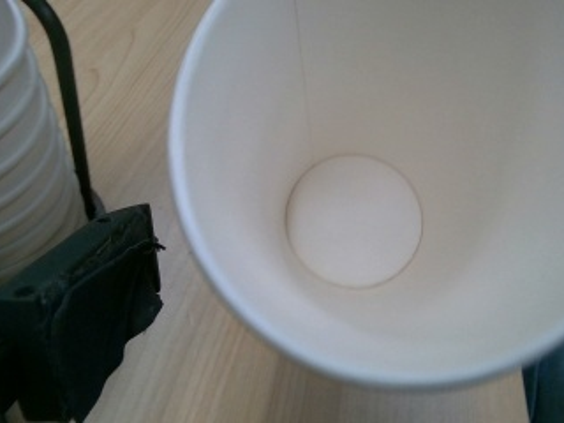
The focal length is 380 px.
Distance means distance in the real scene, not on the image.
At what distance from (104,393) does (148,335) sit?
0.031 m

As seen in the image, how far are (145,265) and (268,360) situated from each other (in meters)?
0.142

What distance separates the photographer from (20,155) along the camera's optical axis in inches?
5.44

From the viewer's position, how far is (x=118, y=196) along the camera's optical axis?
0.246 metres

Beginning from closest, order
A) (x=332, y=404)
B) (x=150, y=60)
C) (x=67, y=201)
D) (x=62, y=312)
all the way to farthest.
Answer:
1. (x=62, y=312)
2. (x=67, y=201)
3. (x=332, y=404)
4. (x=150, y=60)

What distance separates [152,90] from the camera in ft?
1.009

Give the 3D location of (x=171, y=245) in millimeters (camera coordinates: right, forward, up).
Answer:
(-66, 234, -21)

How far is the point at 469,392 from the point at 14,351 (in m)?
0.236

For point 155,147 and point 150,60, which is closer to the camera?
point 155,147

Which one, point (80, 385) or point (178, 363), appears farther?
point (178, 363)

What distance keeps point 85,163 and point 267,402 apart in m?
0.151

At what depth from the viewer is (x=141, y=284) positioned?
8.4cm

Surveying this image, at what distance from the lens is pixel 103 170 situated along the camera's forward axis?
25.5cm

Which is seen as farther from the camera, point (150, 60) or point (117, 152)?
point (150, 60)

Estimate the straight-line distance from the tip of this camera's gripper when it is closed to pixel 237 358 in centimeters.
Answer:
12.2

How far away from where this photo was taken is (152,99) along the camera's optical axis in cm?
30.2

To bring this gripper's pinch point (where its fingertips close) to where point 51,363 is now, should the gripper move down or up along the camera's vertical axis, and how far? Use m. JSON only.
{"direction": "down", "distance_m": 0.017}

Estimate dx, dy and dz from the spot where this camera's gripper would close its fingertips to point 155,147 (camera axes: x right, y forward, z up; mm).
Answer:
(-105, 163, 53)

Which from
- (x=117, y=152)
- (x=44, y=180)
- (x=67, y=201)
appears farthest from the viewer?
(x=117, y=152)

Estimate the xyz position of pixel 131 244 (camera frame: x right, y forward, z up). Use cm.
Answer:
(-3.1, 8.1, -0.7)

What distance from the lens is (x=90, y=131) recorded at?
27.1 centimetres

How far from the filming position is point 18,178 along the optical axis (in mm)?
143

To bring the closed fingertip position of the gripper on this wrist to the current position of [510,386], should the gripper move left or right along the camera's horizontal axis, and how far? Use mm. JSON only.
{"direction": "right", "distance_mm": 124}

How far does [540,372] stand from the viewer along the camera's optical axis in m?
0.229

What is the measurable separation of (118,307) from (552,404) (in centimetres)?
25.9

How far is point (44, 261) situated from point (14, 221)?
102 millimetres

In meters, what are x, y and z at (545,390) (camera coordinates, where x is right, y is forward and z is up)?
(0.162, 0.223, -0.110)
